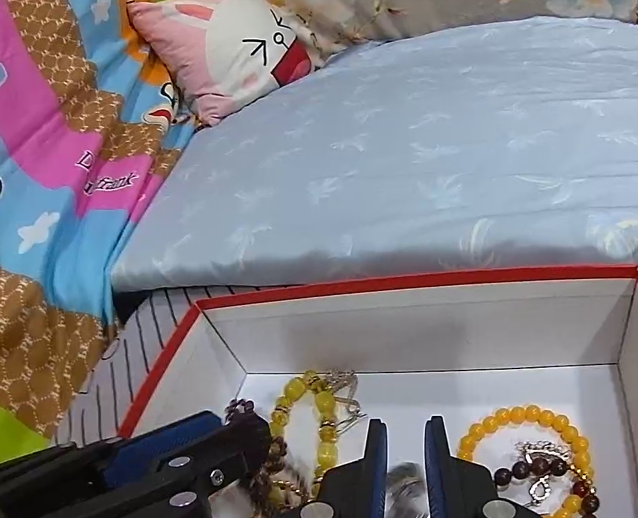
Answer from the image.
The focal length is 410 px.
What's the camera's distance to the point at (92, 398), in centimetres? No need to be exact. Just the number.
31
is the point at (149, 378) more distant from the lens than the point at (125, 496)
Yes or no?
Yes.
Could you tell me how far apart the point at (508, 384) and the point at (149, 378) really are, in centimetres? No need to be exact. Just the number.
18
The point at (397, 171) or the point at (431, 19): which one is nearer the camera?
point at (397, 171)
